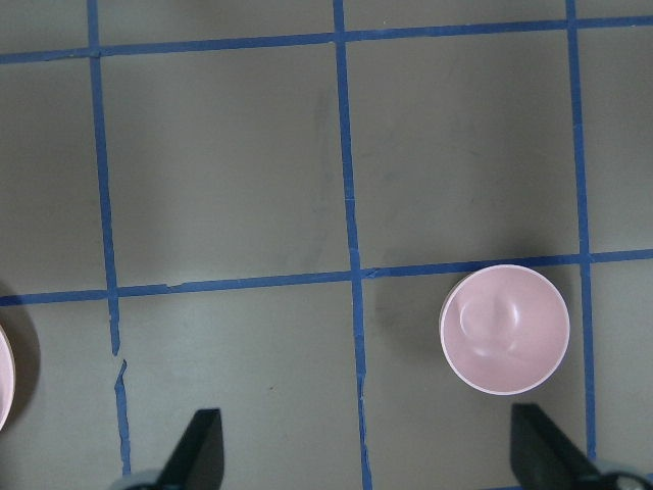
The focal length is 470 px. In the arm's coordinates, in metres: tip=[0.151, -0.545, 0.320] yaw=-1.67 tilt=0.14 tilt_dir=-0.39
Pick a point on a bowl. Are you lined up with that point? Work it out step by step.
Bowl: pixel (504, 316)
Spot straight below the gripper: (332, 312)
Offset right in the image: about 0.174 m
Offset up in the image: about -0.009 m
Image right, in the arm's axes = (cos(yaw), sin(yaw)) = (cos(-1.67), sin(-1.67)) = (-0.099, -0.995)
Image up, in the arm's axes = (-sin(yaw), cos(yaw)) = (0.995, -0.099)
Move = offset right * image right + offset up * image up = 0.174 * (-0.099, -0.995) + (-0.009) * (0.995, -0.099) = (-0.026, -0.172) m
Goal = tip + move = (0.151, -0.545) + (-0.026, -0.172) = (0.125, -0.717) m
Distance to move = sqrt((-0.026)^2 + (-0.172)^2) = 0.174 m
Lined up (within 0.02 m)? 0.174 >= 0.02, so no
